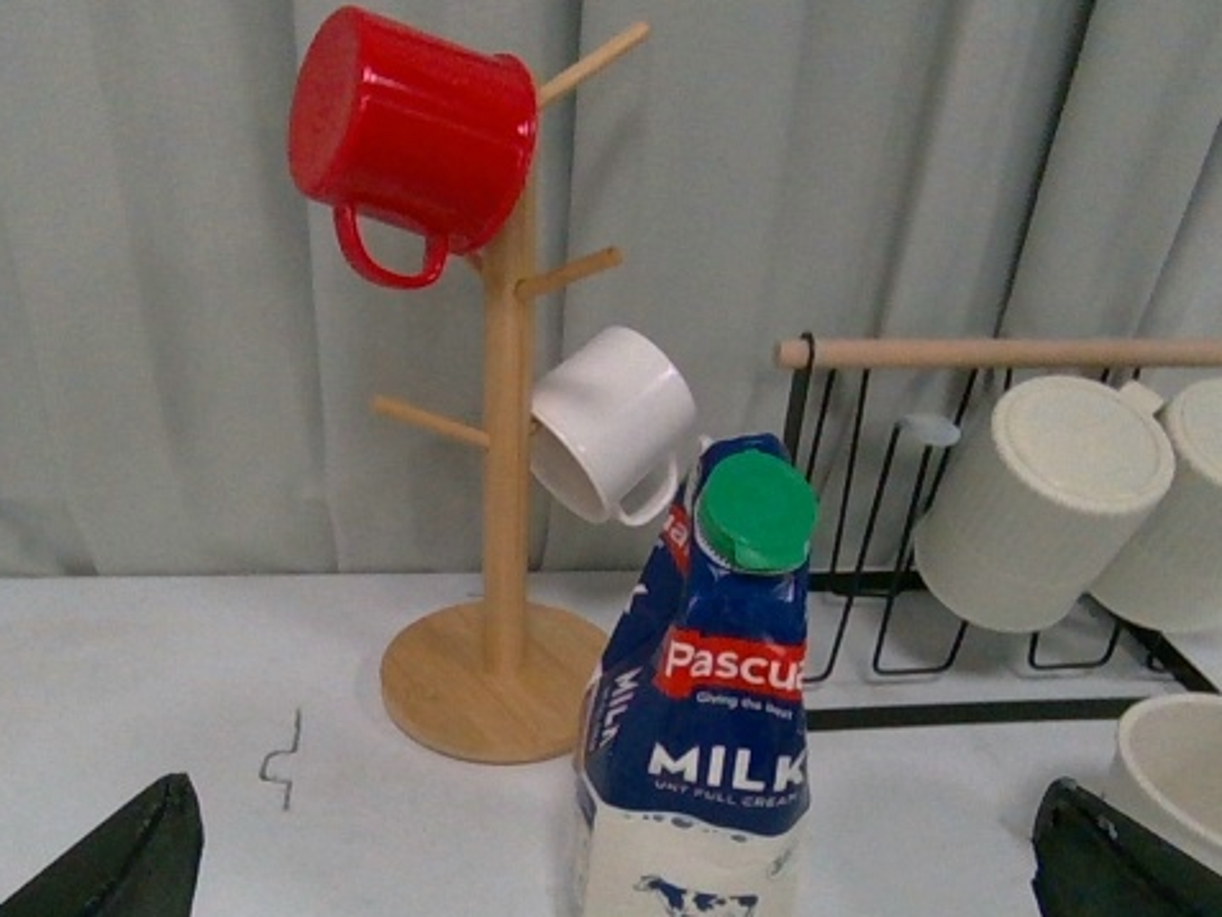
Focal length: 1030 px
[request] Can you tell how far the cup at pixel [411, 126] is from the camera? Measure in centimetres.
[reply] 34.3
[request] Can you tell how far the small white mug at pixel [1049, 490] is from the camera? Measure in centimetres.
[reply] 40.7
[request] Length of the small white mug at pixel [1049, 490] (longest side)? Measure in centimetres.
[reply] 12.3
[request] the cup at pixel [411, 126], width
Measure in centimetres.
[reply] 8.9
